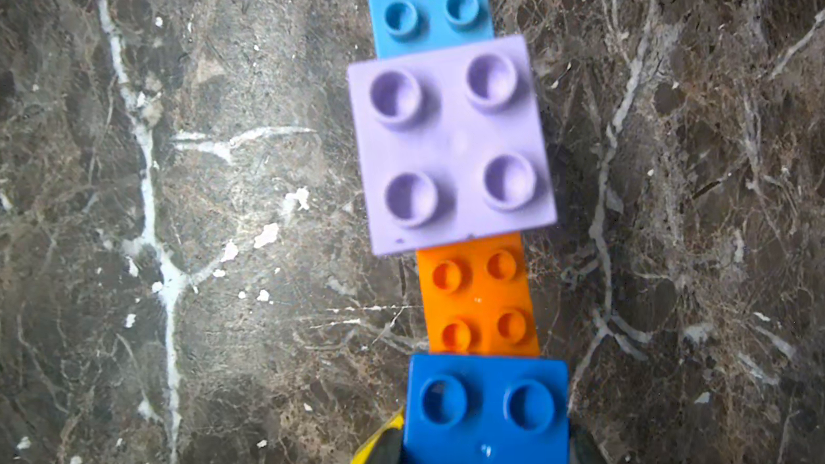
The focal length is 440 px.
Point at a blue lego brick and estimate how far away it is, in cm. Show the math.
Pixel: (488, 423)
Endpoints: (404, 450), (567, 457)
Span in the image = sqrt((567 - 404)^2 + (457 - 450)^2) = 163 px
Actual span: about 3.0 cm
Distance = focal length * actual span / span in the image = 440 * 3.0 / 163 = 8.1 cm
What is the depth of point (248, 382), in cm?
22.2
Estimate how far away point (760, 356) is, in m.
0.228
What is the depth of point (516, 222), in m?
0.073
